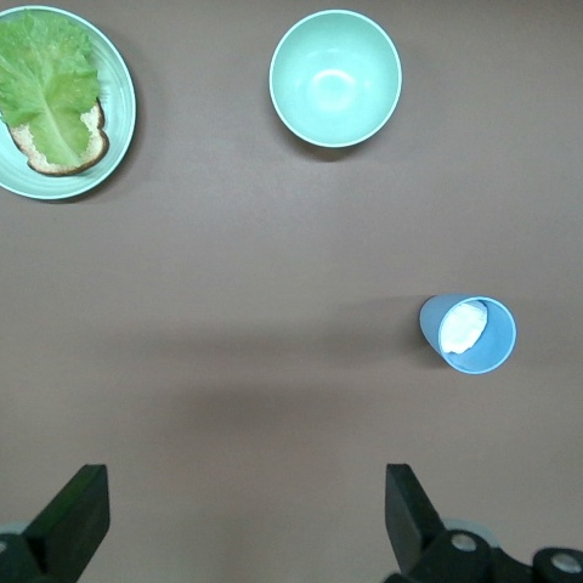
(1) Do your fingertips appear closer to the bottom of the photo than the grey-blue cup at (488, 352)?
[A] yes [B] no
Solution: [A] yes
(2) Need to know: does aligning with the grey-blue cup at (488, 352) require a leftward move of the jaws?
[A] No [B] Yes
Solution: [A] No
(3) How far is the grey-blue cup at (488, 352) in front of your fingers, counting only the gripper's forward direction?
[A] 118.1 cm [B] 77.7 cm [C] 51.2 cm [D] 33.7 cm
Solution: [D] 33.7 cm
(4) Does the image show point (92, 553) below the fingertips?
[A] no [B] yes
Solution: [B] yes
